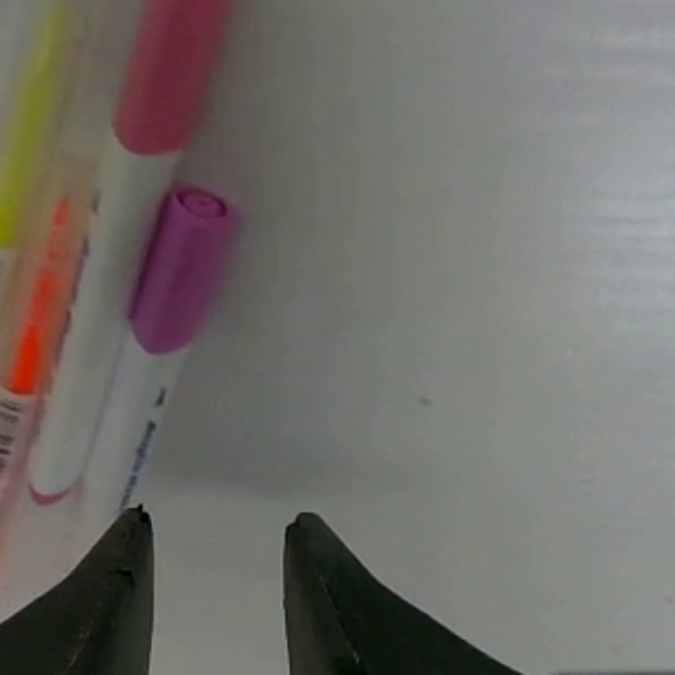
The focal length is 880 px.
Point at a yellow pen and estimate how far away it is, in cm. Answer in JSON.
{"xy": [1, 246], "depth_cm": 16.6}
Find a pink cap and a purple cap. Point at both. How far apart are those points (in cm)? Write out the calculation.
Pink cap: pixel (170, 45), depth ≈ 13.5 cm
Purple cap: pixel (179, 268), depth ≈ 15.8 cm
Offset in the image plane ≈ 3.1 cm
Depth offset = 15.8 − 13.5 = 2.3 cm
Distance = √(offset in the image plane² + depth offset²) = √(3.1² + 2.3²) = 3.9 cm
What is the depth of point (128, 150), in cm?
14.6
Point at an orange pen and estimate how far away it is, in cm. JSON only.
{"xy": [14, 413], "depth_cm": 19.1}
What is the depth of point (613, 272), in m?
0.148
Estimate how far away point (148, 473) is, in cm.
19.8
